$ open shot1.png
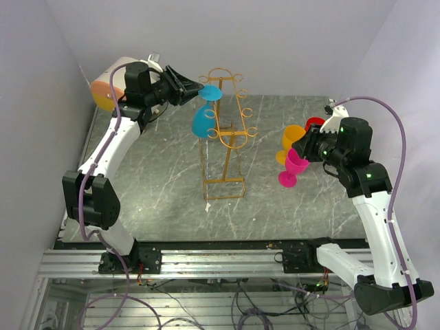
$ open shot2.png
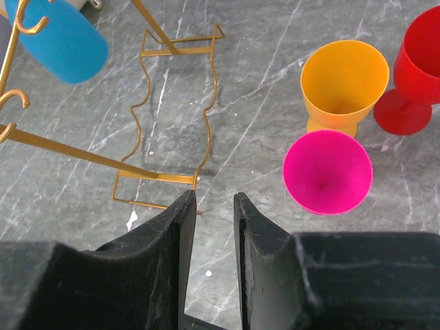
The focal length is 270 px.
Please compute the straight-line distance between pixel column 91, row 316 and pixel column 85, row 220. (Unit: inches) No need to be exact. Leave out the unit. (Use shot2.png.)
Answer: 22
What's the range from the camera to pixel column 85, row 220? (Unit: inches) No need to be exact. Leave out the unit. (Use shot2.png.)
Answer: 21
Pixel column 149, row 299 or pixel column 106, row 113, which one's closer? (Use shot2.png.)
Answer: pixel column 149, row 299
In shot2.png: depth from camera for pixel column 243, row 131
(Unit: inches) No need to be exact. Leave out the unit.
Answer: 19
